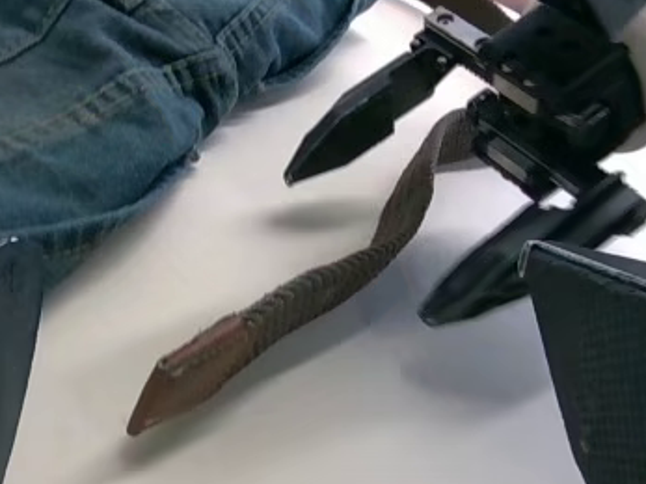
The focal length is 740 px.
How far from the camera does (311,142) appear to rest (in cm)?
27.6

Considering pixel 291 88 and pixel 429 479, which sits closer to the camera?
pixel 429 479

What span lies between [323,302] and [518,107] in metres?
0.10

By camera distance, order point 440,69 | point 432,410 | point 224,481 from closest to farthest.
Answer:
point 224,481 < point 432,410 < point 440,69

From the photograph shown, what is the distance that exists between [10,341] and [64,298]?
4.47 inches

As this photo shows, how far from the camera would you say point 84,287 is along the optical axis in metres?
0.20

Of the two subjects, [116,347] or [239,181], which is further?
[239,181]

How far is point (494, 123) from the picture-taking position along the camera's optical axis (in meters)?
0.27

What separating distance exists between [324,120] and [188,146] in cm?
5.2

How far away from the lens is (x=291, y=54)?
37.6 cm

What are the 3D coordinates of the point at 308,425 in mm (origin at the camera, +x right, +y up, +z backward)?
(-4, -49, -197)

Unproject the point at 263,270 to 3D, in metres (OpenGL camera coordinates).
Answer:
(-0.020, -0.009, -0.239)

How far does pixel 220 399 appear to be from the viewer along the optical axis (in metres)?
0.19

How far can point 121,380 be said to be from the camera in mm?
180

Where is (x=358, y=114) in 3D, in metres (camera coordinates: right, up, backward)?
(0.012, 0.048, -0.281)

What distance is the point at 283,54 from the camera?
37.0 centimetres

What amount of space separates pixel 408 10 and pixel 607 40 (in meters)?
0.32

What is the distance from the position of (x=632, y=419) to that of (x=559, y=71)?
0.620 ft

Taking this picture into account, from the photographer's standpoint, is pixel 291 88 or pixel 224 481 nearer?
pixel 224 481

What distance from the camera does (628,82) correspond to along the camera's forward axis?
0.25 meters

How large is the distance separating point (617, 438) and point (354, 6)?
0.39 metres

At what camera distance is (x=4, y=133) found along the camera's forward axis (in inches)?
8.78

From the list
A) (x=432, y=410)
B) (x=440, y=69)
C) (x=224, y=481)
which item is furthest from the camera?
(x=440, y=69)
